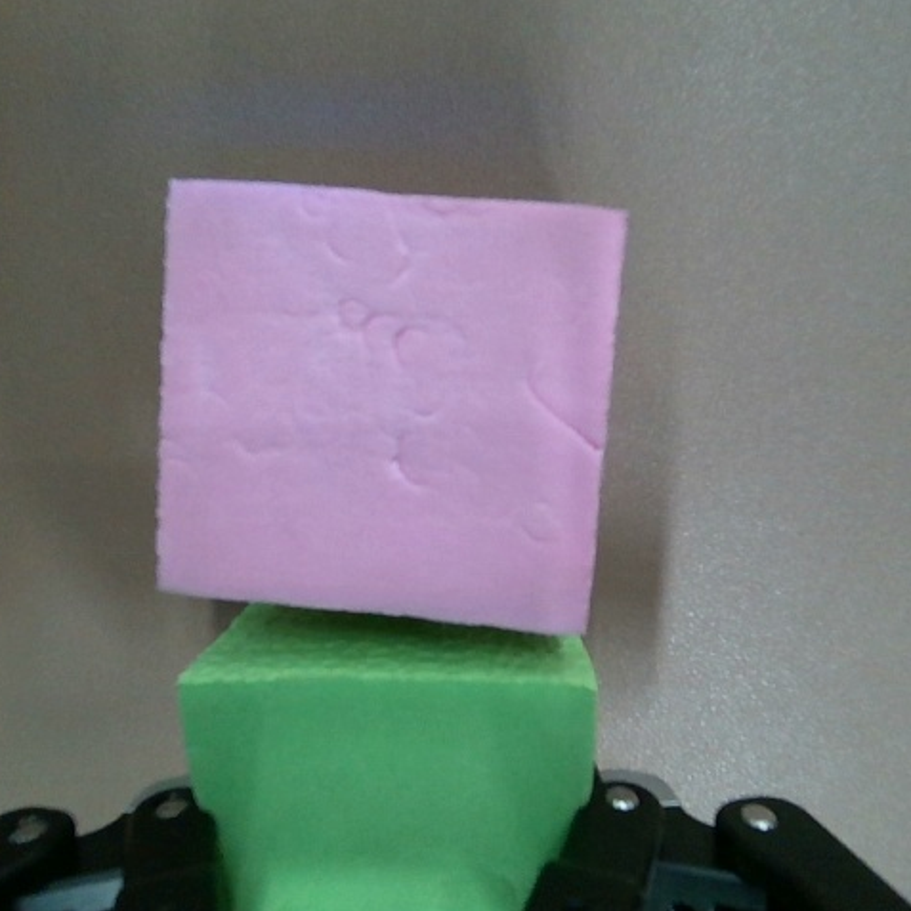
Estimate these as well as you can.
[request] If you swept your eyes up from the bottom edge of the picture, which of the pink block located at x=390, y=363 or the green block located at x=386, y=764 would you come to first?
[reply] The green block
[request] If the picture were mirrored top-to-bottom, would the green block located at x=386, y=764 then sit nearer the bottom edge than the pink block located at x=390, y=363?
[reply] No
